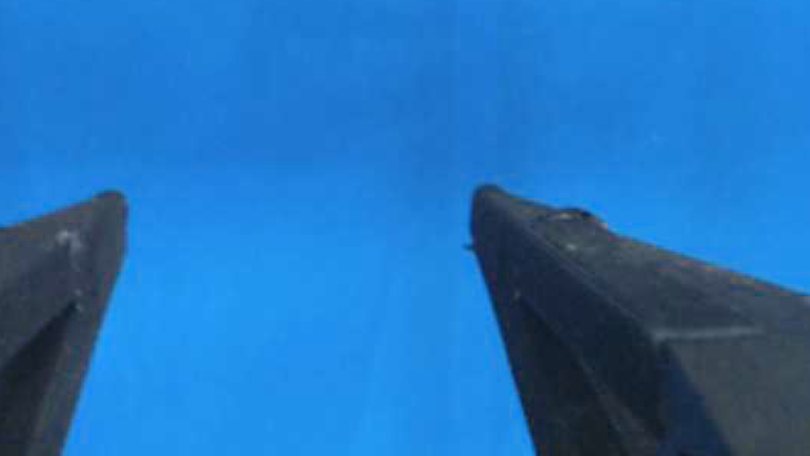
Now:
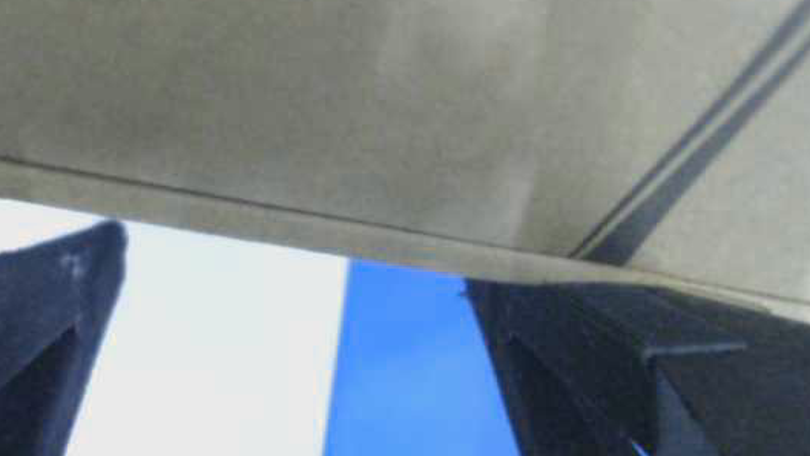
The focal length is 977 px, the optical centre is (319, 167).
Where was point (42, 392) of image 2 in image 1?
on the gripper
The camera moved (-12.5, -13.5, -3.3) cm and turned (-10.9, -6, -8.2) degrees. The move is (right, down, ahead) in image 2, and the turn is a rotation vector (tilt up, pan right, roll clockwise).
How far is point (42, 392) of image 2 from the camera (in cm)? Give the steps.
In image 1: it moves with the camera, so can't triangulate
Depth by eye ≈ 13.3 cm
